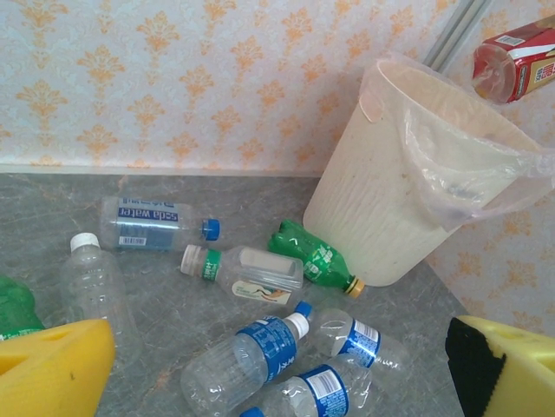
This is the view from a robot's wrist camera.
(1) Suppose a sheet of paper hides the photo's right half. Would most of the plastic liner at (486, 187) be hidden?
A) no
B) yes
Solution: B
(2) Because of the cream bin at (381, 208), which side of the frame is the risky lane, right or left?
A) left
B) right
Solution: B
